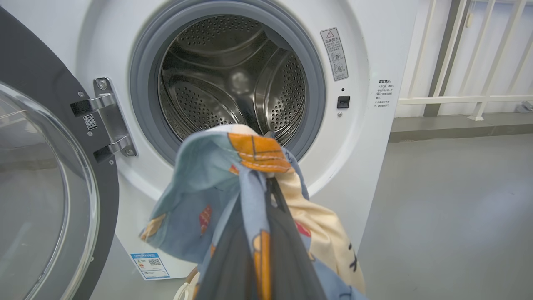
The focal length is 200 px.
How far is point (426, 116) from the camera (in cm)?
135.8
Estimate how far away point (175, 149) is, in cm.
37.9
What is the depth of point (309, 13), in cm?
28.9
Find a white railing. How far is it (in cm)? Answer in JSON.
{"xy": [487, 96], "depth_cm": 120.4}
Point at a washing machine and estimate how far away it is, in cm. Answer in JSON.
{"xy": [130, 73], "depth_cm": 30.2}
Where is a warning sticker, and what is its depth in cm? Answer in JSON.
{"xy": [330, 33], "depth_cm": 30.5}
